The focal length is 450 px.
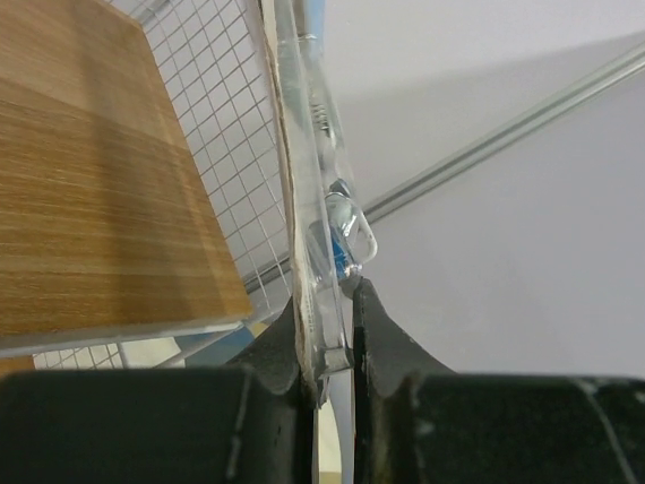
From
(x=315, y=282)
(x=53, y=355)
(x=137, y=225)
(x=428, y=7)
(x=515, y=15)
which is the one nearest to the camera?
(x=315, y=282)

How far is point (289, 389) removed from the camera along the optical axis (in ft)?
0.215

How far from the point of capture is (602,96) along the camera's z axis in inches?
26.27

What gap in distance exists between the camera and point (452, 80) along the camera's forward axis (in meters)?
0.566

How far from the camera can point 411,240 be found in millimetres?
769

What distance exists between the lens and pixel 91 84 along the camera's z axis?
0.641 ft

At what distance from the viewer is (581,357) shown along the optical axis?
62.0cm

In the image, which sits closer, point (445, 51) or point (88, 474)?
point (88, 474)

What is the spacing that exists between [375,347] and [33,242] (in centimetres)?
10.9

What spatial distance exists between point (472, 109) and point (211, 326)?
1.893ft

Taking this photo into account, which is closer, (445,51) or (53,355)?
(53,355)

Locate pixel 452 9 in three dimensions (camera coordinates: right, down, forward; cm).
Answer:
(14.0, -25.2, 46.6)

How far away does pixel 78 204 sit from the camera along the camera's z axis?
156 millimetres

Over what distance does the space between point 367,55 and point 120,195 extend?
1.233 ft

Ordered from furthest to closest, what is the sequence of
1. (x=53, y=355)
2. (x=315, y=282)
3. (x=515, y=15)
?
(x=515, y=15) > (x=53, y=355) > (x=315, y=282)

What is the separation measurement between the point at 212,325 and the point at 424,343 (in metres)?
0.600

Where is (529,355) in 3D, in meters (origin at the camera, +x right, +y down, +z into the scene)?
(0.310, 0.171, 0.653)

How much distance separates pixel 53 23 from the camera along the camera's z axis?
0.195 m

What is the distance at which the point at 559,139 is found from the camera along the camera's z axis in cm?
68.4

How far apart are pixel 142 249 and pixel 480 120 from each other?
0.622 m

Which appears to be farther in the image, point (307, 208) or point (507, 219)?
point (507, 219)

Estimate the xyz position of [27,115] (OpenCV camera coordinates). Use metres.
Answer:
(-0.103, -0.044, 0.157)

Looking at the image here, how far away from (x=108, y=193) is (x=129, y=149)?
0.032 meters
